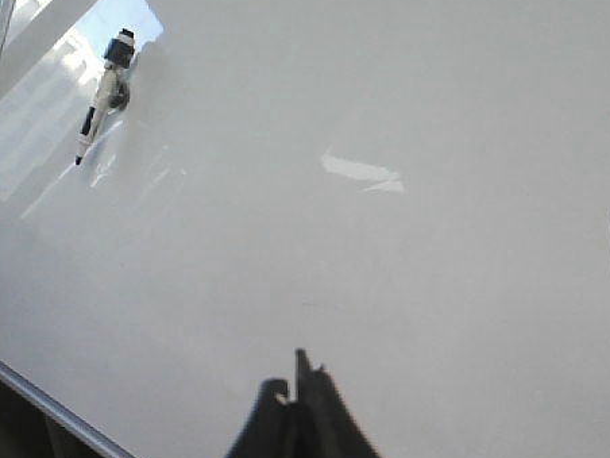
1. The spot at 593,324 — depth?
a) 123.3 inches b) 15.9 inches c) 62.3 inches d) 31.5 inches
b
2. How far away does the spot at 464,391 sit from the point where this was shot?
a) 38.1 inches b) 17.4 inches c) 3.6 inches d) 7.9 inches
b
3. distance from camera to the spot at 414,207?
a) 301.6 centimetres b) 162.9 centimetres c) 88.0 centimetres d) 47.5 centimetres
d
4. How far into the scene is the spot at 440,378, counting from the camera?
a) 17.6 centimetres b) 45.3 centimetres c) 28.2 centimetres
b
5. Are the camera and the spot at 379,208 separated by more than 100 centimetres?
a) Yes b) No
b
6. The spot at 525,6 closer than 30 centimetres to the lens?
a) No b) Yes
a
